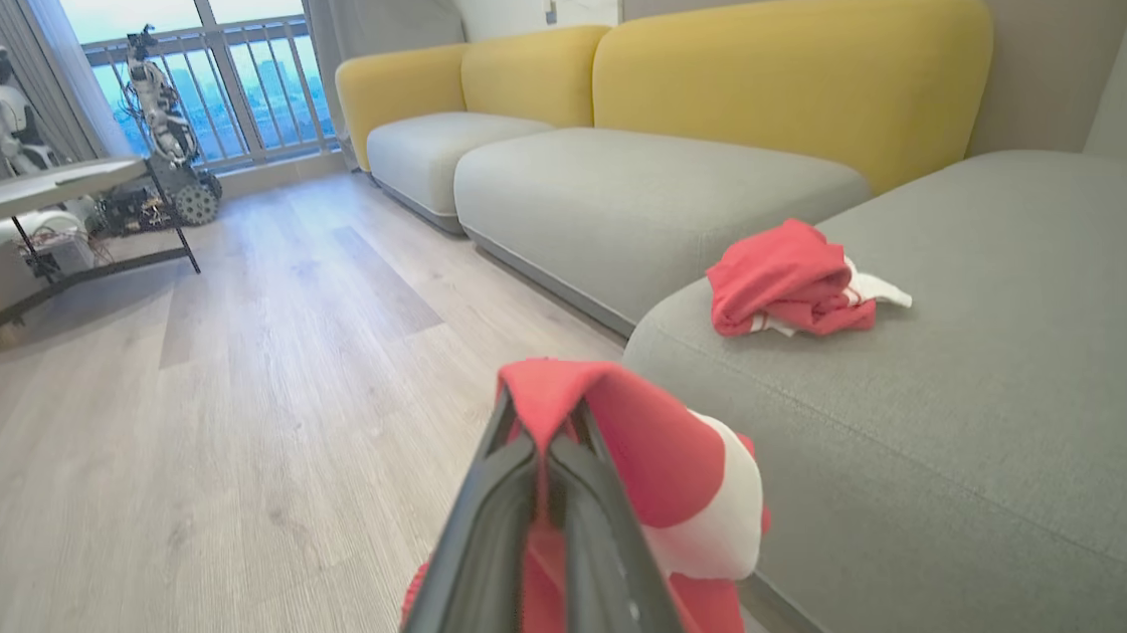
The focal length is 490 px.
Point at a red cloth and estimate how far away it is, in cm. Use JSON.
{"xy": [779, 277], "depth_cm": 48.6}
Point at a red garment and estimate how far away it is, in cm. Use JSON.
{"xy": [685, 470], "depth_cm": 11.5}
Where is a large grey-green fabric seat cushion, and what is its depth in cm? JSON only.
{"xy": [984, 485], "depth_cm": 35.3}
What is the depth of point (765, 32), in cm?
119.7
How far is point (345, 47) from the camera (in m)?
3.056
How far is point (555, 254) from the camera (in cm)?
124.6
